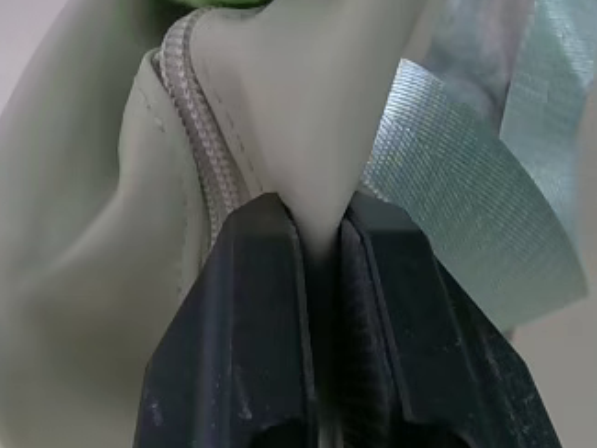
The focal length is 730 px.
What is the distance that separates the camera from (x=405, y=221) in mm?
82

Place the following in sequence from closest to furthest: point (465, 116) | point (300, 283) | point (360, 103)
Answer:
point (300, 283) → point (360, 103) → point (465, 116)

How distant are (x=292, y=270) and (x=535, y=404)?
0.081 ft

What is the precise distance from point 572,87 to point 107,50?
147mm

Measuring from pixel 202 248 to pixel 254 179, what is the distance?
1.4 centimetres

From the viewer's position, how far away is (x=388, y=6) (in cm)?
9.8

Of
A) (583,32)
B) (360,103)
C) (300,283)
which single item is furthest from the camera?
(583,32)

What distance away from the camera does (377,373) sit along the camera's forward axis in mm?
66

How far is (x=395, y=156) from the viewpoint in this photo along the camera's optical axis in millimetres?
114

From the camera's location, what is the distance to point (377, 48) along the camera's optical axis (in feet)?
0.313

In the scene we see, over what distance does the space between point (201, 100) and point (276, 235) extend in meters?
0.033

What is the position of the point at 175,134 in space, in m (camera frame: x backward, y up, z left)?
(-0.102, 0.013, 0.018)

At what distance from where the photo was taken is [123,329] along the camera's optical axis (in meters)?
0.107

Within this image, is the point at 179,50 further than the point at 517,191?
No

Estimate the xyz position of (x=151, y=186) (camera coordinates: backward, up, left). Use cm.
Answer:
(-10.3, 0.5, 2.1)

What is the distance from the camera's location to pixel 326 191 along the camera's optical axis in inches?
3.50

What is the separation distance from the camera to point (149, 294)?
10.6 cm

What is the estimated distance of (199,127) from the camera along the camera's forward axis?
4.01 inches

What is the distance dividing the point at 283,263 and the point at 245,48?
0.130 feet

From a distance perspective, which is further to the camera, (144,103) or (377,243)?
(144,103)

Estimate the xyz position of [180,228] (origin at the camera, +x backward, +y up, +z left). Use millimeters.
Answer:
(-104, -1, 17)

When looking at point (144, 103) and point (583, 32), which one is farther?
point (583, 32)

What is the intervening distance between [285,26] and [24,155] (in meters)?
0.044
